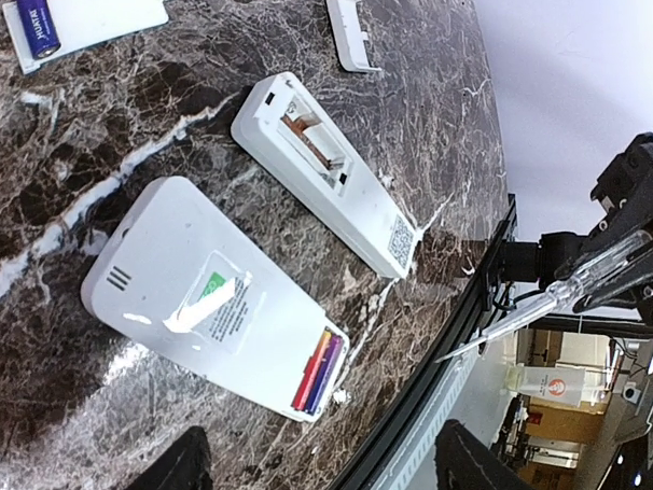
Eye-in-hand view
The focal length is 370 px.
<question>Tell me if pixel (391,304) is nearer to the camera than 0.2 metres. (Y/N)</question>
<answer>N</answer>
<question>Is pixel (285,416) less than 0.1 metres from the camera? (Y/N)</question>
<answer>N</answer>
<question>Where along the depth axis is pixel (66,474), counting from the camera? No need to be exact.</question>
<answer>Pixel (66,474) is at a depth of 0.09 metres.</answer>
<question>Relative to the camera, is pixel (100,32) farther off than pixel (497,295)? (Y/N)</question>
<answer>N</answer>
